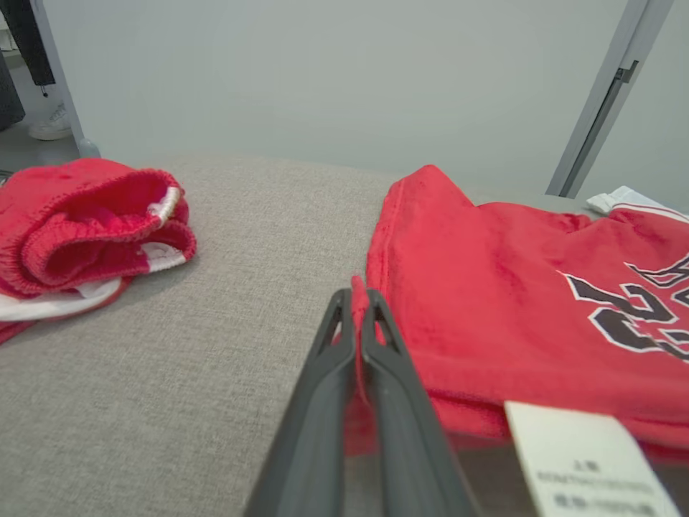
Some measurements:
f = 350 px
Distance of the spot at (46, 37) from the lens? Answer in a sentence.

Seen from the camera, the spot at (46, 37) lies at a depth of 0.665 metres.

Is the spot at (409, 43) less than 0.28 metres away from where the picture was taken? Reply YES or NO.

NO

